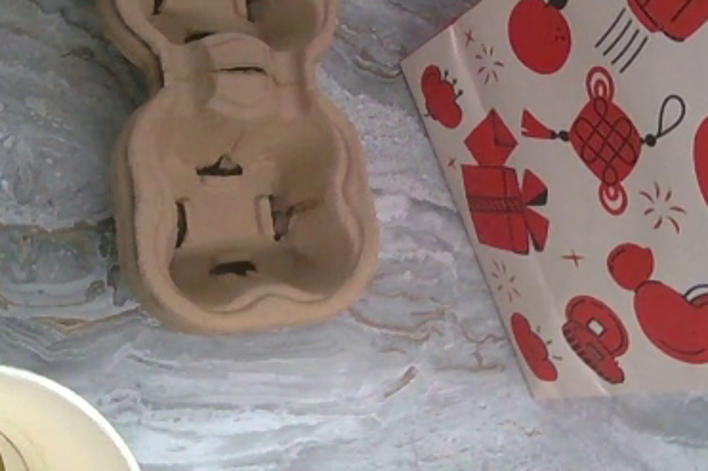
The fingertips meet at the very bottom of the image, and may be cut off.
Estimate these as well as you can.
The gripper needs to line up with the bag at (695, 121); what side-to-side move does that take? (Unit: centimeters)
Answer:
From here, 12.8 centimetres right.
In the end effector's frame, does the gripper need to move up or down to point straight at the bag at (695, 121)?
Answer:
It's down.
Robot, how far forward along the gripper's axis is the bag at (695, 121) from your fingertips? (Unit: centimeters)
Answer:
Something like 20.5 centimetres.
